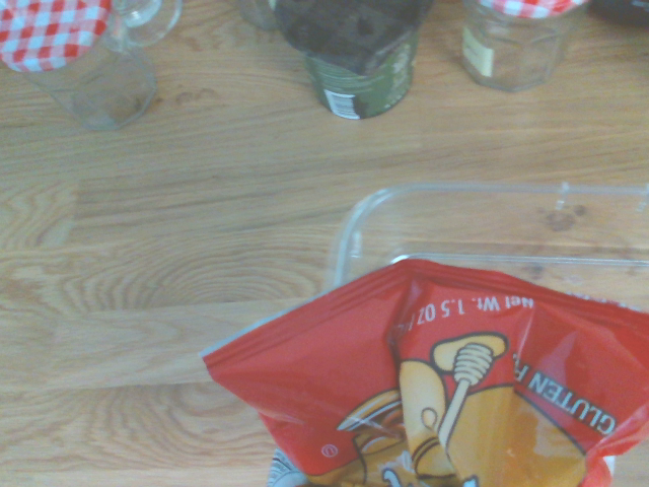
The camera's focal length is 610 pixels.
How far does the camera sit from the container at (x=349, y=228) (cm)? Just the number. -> 40.4
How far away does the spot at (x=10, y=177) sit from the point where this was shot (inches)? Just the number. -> 18.1
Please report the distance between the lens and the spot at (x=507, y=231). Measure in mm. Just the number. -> 388
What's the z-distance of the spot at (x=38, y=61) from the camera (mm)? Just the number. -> 372
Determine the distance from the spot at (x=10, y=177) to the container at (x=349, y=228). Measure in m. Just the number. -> 0.258
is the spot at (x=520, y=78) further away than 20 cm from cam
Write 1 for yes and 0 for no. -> 1
